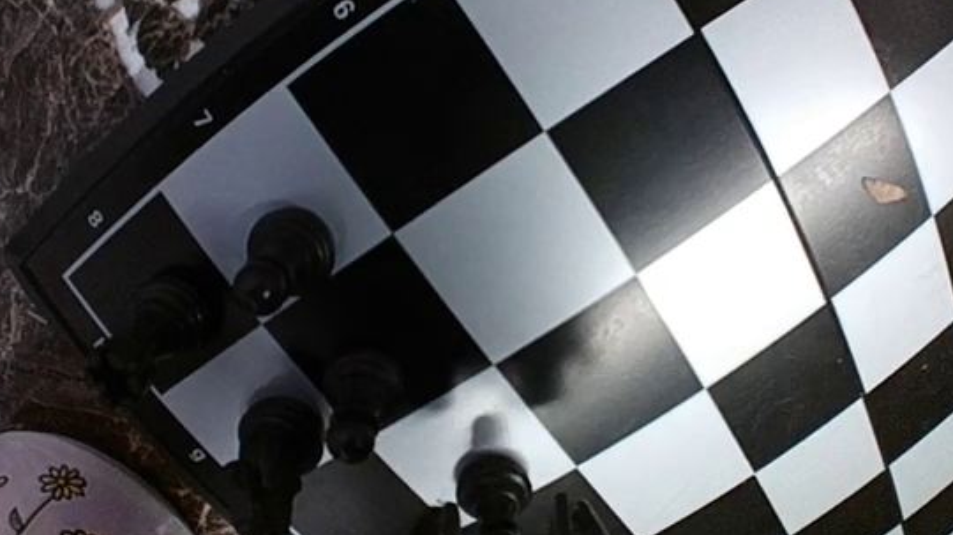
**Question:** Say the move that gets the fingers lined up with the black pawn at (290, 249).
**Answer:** Left by 0.036 m, up by 0.042 m.

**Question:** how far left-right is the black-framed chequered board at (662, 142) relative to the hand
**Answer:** Right by 0.027 m.

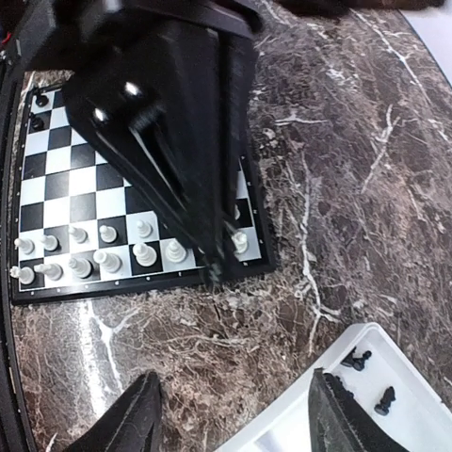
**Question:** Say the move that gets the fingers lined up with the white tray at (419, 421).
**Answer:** Right by 0.216 m, down by 0.242 m.

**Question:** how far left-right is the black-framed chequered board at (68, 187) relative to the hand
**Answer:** Left by 0.181 m.

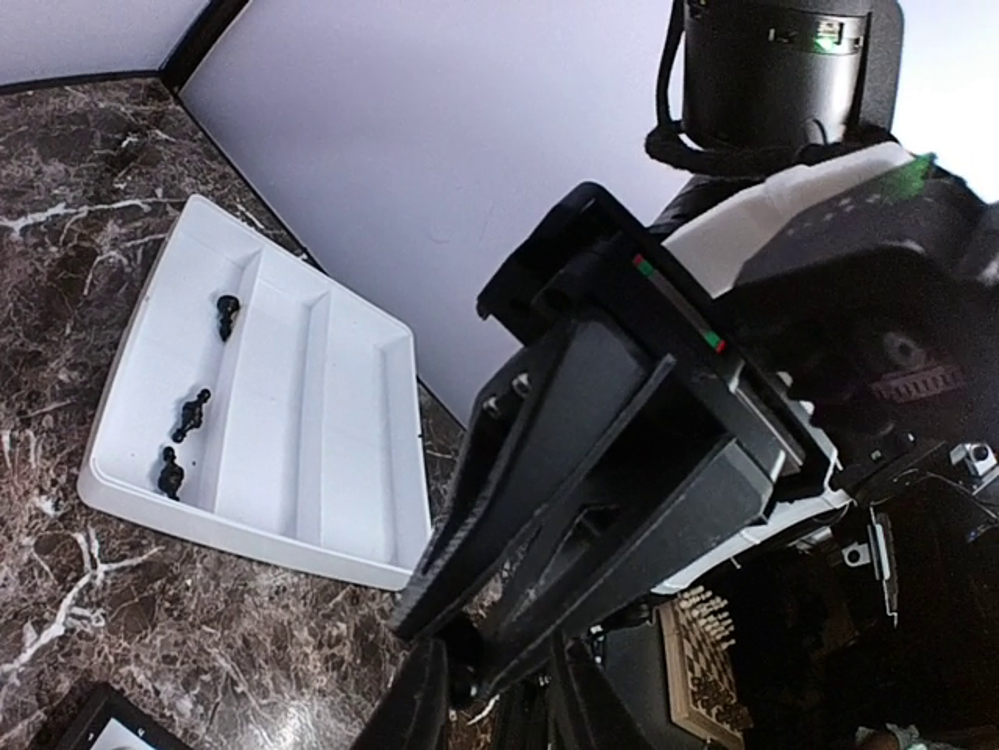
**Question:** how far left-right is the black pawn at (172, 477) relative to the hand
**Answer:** Left by 0.199 m.

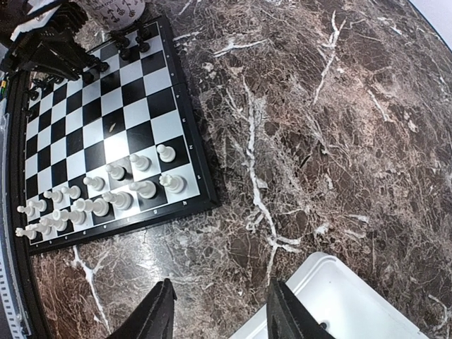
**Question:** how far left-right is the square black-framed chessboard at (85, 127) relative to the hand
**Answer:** Left by 0.170 m.

